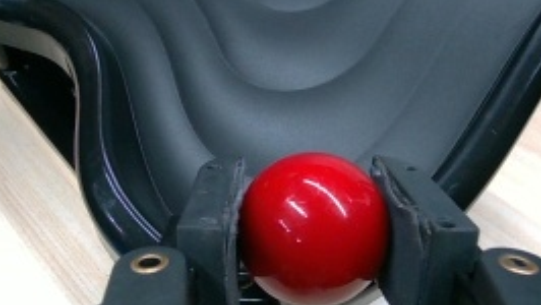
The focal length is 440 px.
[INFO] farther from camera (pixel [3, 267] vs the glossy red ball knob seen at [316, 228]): pixel [3, 267]
